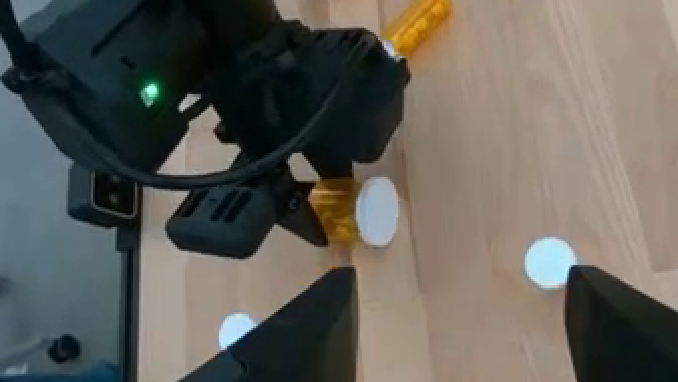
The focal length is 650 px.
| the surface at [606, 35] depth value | 41 cm |
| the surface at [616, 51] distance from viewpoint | 40 cm |
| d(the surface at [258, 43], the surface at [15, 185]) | 182 cm |
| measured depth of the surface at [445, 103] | 45 cm |
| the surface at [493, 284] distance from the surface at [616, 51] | 17 cm |
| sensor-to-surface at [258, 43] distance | 33 cm |
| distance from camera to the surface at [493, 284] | 40 cm |
